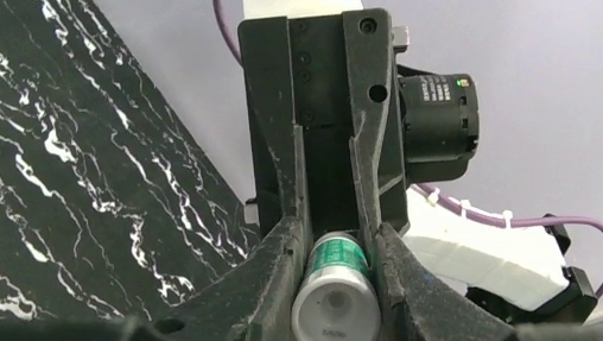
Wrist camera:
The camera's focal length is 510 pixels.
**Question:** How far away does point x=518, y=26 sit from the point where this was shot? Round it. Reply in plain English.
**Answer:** From the viewpoint of this photo, point x=518, y=26 is 66 cm away.

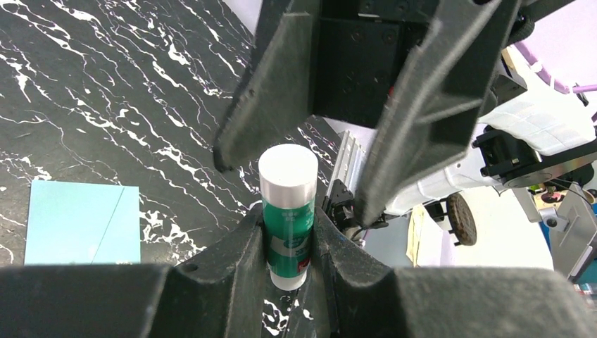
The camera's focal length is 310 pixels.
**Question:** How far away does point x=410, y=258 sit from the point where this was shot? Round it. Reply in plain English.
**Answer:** From the viewpoint of this photo, point x=410, y=258 is 91 cm away.

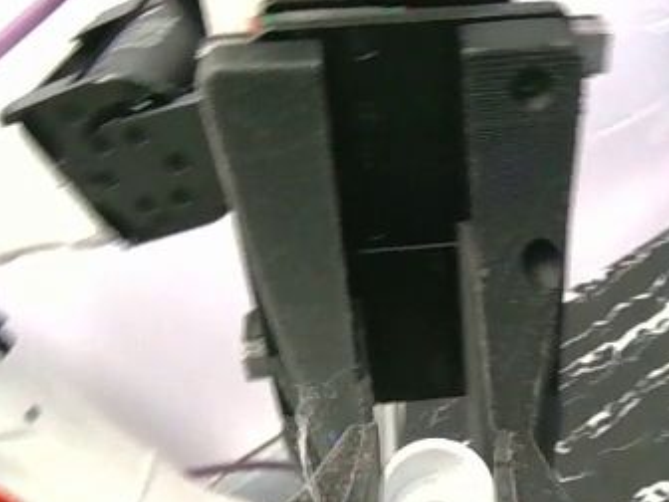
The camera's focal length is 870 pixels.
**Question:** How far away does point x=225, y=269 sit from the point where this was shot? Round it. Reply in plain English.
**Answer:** From the viewpoint of this photo, point x=225, y=269 is 81 cm away.

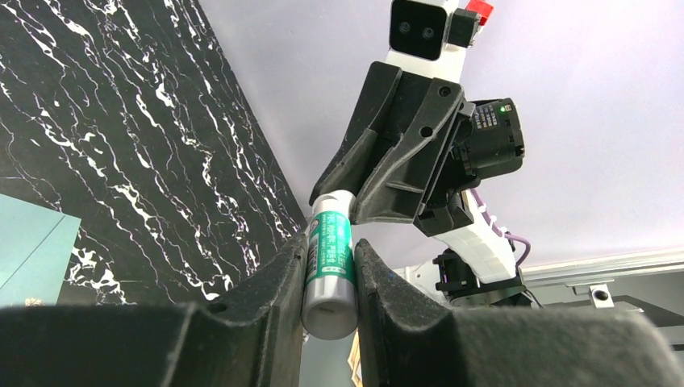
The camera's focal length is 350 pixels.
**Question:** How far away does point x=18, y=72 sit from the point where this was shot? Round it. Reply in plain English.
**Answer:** From the viewpoint of this photo, point x=18, y=72 is 38 cm away.

